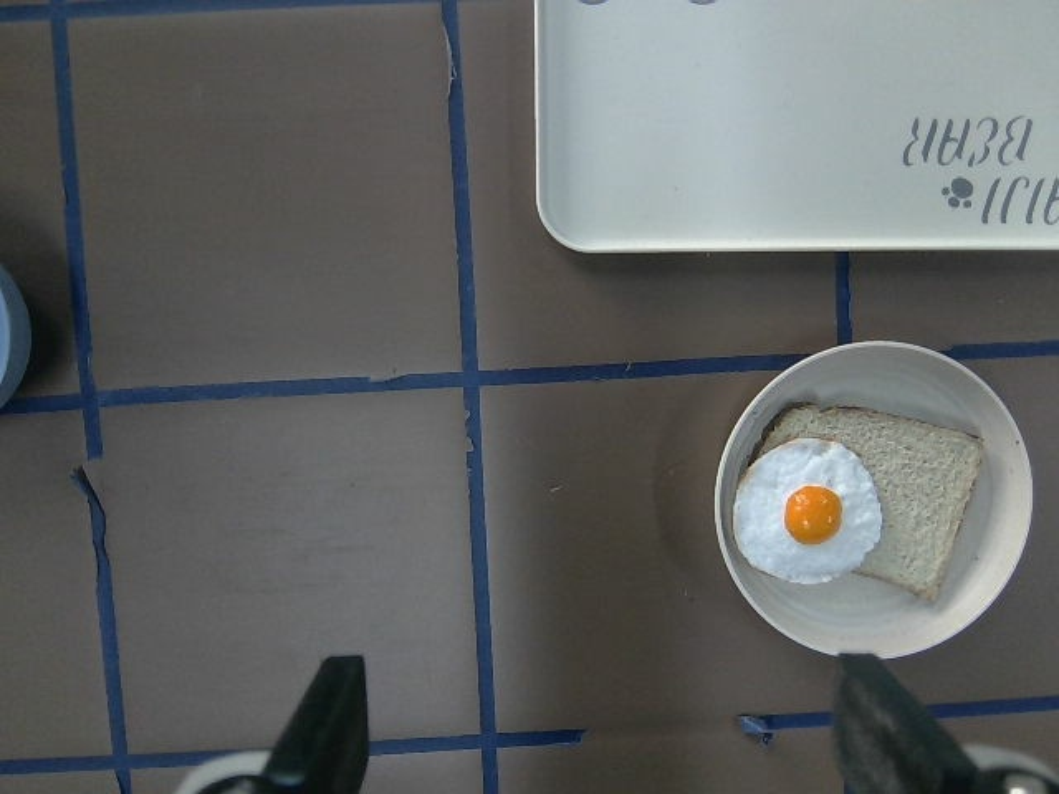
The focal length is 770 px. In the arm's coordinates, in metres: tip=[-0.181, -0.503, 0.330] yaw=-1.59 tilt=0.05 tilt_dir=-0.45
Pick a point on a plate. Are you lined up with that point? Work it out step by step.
Plate: pixel (851, 612)
Going straight down, the gripper lands at: (542, 457)
Error right in the image ~ 0.198 m
Error up in the image ~ -0.101 m
Image right, in the arm's axes = (cos(yaw), sin(yaw)) = (cos(-1.59), sin(-1.59)) = (-0.019, -1.000)
Image up, in the arm's axes = (-sin(yaw), cos(yaw)) = (1.000, -0.019)
Move = error right * image right + error up * image up = 0.198 * (-0.019, -1.000) + (-0.101) * (1.000, -0.019) = (-0.105, -0.196) m
New position = tip + move = (-0.181, -0.503) + (-0.105, -0.196) = (-0.286, -0.699) m
Length of the move = sqrt((-0.105)**2 + (-0.196)**2) = 0.222 m
Lined up (within 0.02 m)? 0.222 >= 0.02, so no
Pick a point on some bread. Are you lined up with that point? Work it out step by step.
Bread: pixel (924, 467)
Going straight down, the gripper lands at: (542, 457)
Error right in the image ~ 0.238 m
Error up in the image ~ -0.005 m
Image right, in the arm's axes = (cos(yaw), sin(yaw)) = (cos(-1.59), sin(-1.59)) = (-0.019, -1.000)
Image up, in the arm's axes = (-sin(yaw), cos(yaw)) = (1.000, -0.019)
Move = error right * image right + error up * image up = 0.238 * (-0.019, -1.000) + (-0.005) * (1.000, -0.019) = (-0.010, -0.238) m
New position = tip + move = (-0.181, -0.503) + (-0.010, -0.238) = (-0.191, -0.741) m
Length of the move = sqrt((-0.010)**2 + (-0.238)**2) = 0.238 m
Lined up (within 0.02 m)? 0.238 >= 0.02, so no
